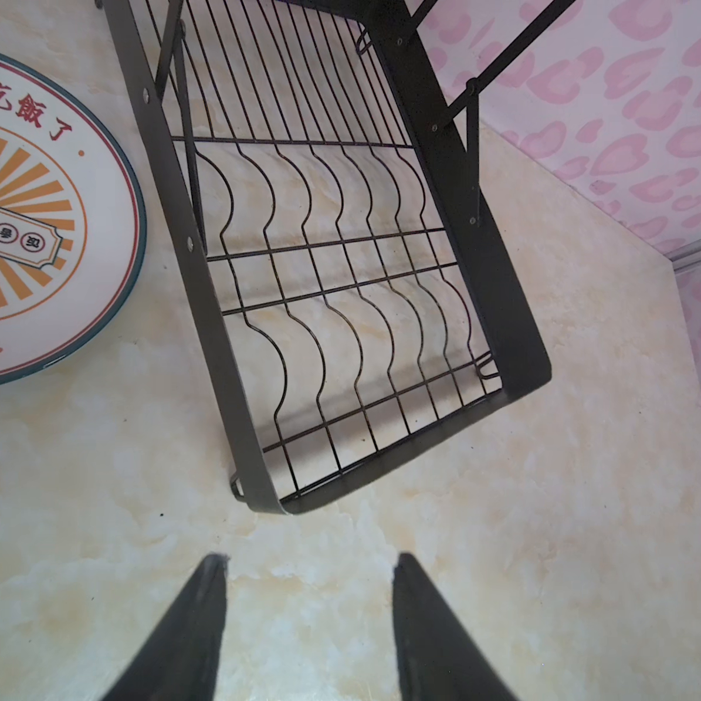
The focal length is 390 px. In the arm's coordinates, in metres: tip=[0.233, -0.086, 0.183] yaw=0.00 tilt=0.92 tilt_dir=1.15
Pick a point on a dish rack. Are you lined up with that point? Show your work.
Dish rack: pixel (366, 326)
Going straight down, the gripper lands at: (172, 530)
Offset right in the image: about 0.144 m
Offset up in the image: about 0.150 m
Image right, in the arm's axes = (cos(yaw), sin(yaw)) = (cos(0.00), sin(0.00)) = (1.000, 0.000)
Image up, in the arm's axes = (-sin(yaw), cos(yaw)) = (0.000, 1.000)
Move = offset right * image right + offset up * image up = 0.144 * (1.000, 0.000) + 0.150 * (0.000, 1.000) = (0.144, 0.150) m
Target = tip + move = (0.233, -0.086) + (0.144, 0.150) = (0.377, 0.064) m
Length of the move = sqrt(0.144^2 + 0.150^2) = 0.208 m
Lined up (within 0.02 m)? 0.208 >= 0.02, so no
